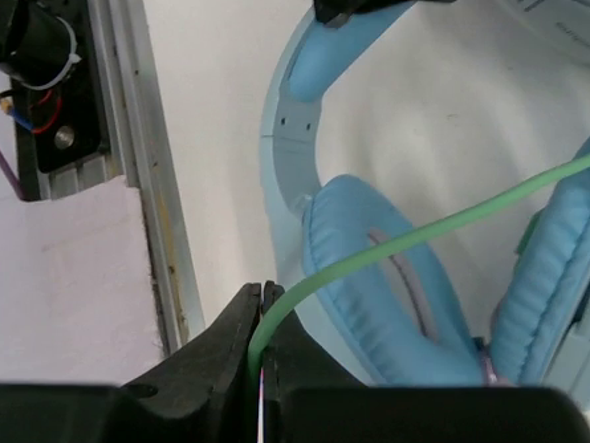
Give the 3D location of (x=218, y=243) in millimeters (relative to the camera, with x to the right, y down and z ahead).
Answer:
(-56, 16, 379)

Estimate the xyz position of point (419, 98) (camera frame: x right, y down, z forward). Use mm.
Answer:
(82, -81, 347)

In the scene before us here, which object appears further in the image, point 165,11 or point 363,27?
point 165,11

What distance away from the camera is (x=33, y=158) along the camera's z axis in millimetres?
455

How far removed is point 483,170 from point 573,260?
0.163m

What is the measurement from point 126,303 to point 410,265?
244 mm

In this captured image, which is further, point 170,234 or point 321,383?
point 170,234

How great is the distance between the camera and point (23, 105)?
454 millimetres

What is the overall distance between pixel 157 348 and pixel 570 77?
0.330 m

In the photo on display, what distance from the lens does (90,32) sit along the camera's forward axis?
0.457 m

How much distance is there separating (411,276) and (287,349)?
153 mm

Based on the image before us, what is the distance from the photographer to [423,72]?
1.143ft

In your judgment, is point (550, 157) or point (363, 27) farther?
point (550, 157)

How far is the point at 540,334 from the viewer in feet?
0.597

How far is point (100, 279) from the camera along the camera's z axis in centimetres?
40.8

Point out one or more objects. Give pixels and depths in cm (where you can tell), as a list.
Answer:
- cable (460, 219)
- cups (379, 283): 21.6 cm

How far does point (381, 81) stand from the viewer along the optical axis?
0.358m

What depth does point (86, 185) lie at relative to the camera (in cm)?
43.1
